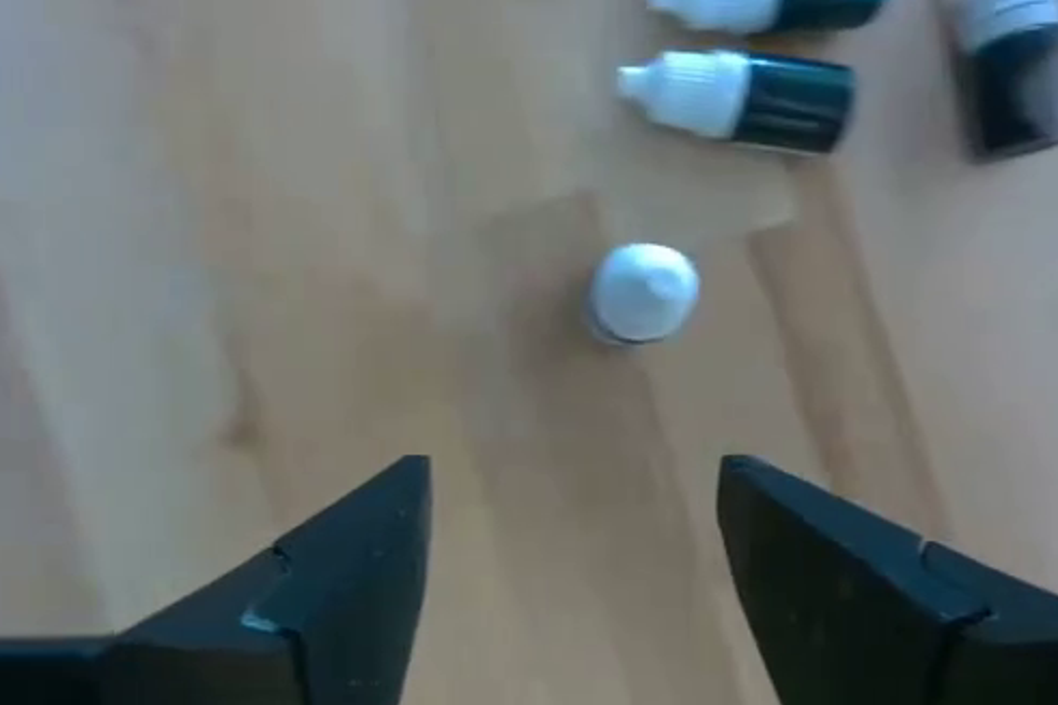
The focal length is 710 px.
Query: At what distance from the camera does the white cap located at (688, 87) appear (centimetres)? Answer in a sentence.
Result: Looking through the camera, the white cap located at (688, 87) is about 14.4 centimetres away.
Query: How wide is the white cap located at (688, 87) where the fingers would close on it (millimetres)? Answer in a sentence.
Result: Edge to edge, the white cap located at (688, 87) spans 15 millimetres.
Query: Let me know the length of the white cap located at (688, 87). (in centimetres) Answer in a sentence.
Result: A ruler laid along the white cap located at (688, 87) would read about 2.6 centimetres.
